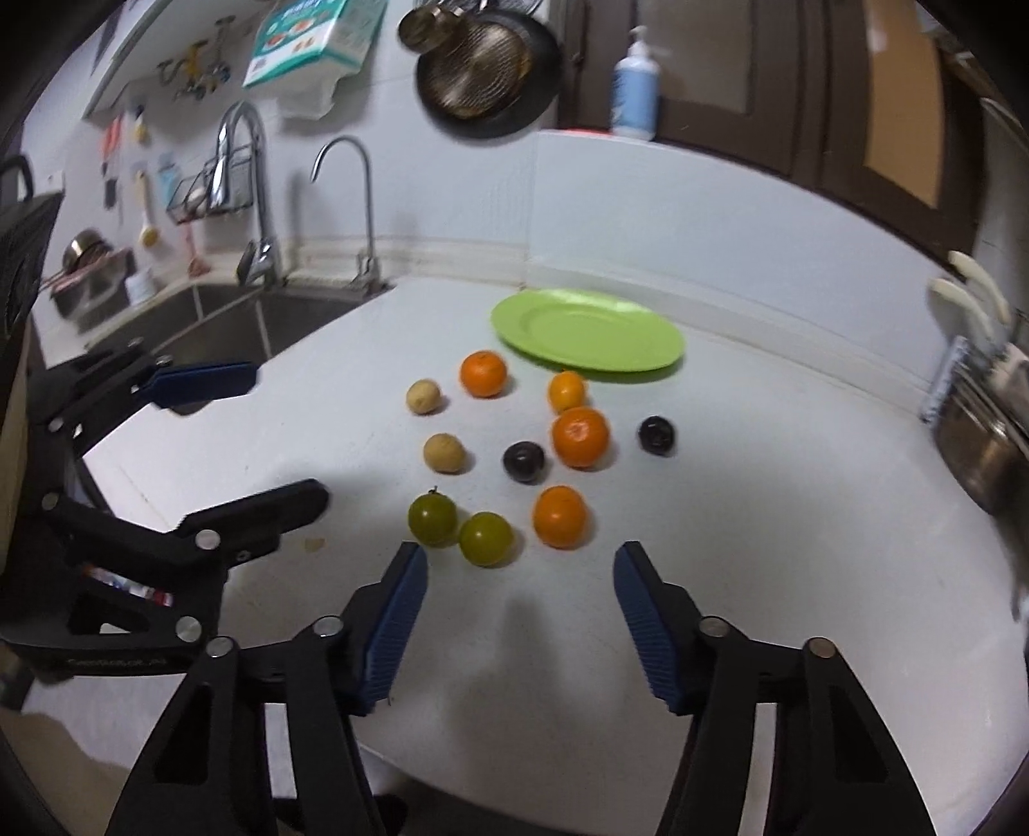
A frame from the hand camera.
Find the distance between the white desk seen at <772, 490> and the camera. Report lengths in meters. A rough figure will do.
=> Approximately 0.26 m.
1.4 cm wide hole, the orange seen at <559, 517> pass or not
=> No.
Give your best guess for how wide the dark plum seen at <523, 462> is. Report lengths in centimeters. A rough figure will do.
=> Roughly 3 cm.
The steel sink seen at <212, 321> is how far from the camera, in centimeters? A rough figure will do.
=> Estimated at 53 cm.
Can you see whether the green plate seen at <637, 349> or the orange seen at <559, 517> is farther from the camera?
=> the green plate
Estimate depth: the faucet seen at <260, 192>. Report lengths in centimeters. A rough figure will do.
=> 49 cm or so.
